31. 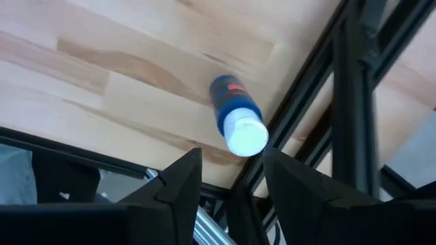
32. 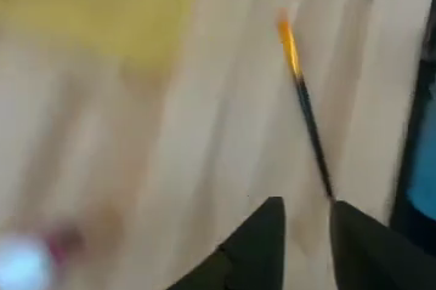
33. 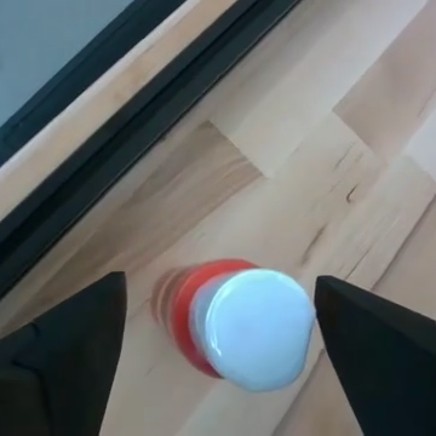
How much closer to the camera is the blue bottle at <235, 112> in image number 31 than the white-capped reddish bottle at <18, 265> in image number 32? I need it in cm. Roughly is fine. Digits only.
6
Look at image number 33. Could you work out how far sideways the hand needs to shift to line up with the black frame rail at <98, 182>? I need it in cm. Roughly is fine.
left 5
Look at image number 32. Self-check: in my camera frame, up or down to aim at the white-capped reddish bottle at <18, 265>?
down
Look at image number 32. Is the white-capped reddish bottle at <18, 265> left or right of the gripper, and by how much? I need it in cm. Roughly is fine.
left 15
